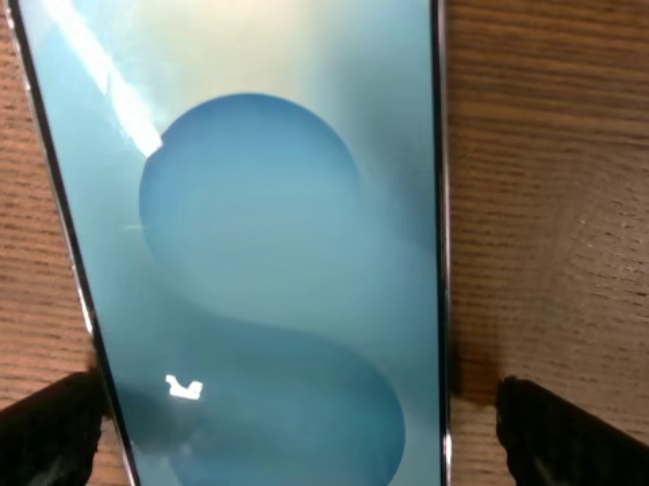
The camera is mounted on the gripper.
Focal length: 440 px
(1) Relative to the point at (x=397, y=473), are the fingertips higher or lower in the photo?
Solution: Higher
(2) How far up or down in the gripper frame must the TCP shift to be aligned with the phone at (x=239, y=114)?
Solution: 0.058 m up
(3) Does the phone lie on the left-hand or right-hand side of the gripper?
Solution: Left
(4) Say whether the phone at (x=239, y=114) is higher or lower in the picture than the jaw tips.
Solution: Higher
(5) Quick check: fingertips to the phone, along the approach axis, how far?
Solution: ~0.014 m
